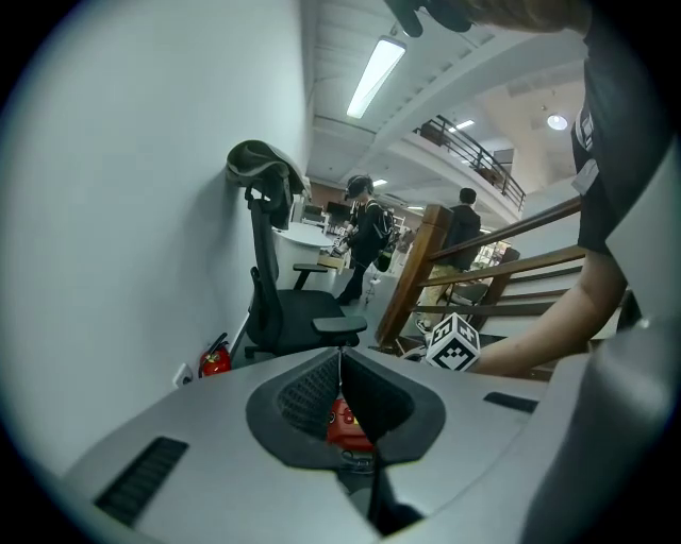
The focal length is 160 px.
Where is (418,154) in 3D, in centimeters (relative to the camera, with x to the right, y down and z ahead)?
(171.8, -255.6, 289.2)

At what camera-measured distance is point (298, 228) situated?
6.083ft

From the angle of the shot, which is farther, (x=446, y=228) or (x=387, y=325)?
(x=387, y=325)

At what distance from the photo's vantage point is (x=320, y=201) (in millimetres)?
5153

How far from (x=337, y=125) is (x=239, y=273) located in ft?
11.008

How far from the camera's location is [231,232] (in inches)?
29.82

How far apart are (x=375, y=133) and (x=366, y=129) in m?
0.204

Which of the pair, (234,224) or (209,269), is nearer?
(209,269)

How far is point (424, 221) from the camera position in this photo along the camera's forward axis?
1.285 m

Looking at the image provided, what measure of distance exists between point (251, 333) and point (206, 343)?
22.7cm

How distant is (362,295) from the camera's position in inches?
100.33

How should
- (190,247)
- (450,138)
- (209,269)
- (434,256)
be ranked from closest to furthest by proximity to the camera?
(190,247)
(209,269)
(434,256)
(450,138)

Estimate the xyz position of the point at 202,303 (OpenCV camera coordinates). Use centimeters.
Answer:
(-60.0, 14.5, 56.7)

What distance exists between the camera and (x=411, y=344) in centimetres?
135.1

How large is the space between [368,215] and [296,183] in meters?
1.325

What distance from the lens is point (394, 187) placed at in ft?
16.178

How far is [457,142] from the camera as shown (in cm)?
294.2
